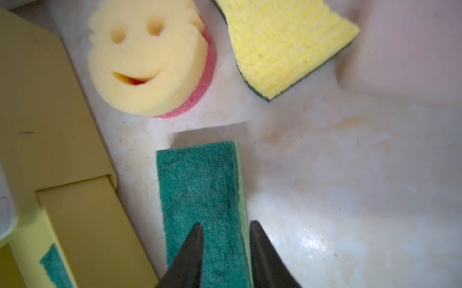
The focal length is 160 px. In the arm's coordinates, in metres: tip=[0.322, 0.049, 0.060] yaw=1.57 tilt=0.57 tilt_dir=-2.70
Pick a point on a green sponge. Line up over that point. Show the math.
Green sponge: at (199, 171)
Where the gripper would land: (236, 214)
Gap right in the image ~ -0.030 m
Gap up in the image ~ 0.029 m
Image right, in the arm's axes = (cos(yaw), sin(yaw)) = (cos(1.57), sin(1.57)) = (0.001, 1.000)
Image up, in the arm's axes = (-sin(yaw), cos(yaw)) = (-1.000, 0.001)
Move = gap right * image right + gap up * image up = -0.030 * (0.001, 1.000) + 0.029 * (-1.000, 0.001) = (-0.029, -0.030) m
Goal = tip + move = (0.322, 0.049) + (-0.029, -0.030) = (0.293, 0.019) m
Length of the move = sqrt((-0.029)**2 + (-0.030)**2) = 0.042 m
Lined up already (within 0.02 m)? 0.042 >= 0.02, so no
